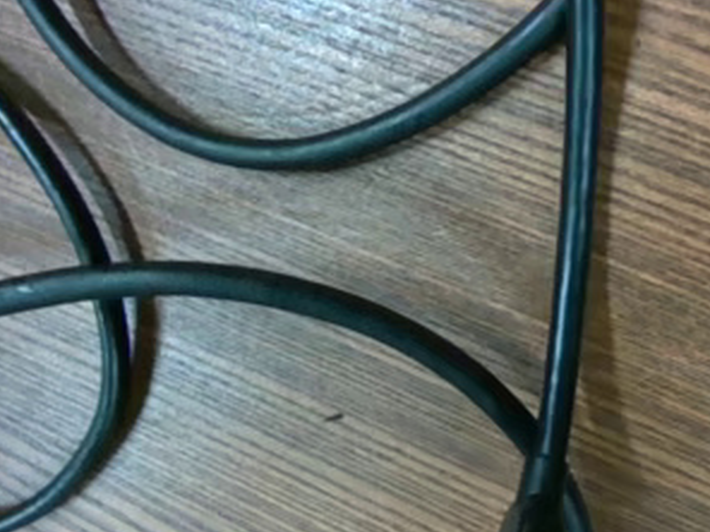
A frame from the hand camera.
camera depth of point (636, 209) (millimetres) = 121
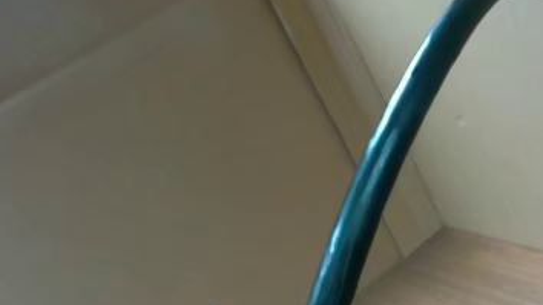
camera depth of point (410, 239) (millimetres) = 947
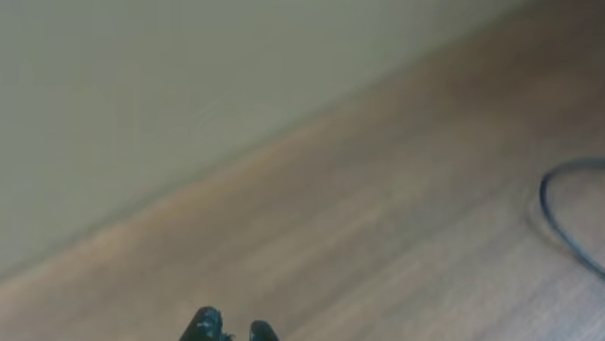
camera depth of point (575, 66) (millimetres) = 703
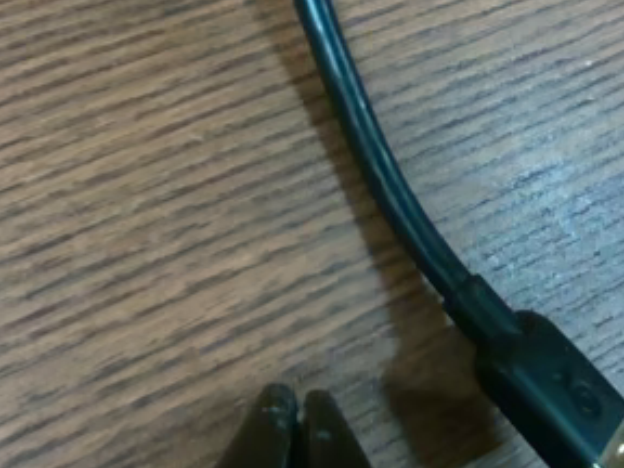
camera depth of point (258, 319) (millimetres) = 103
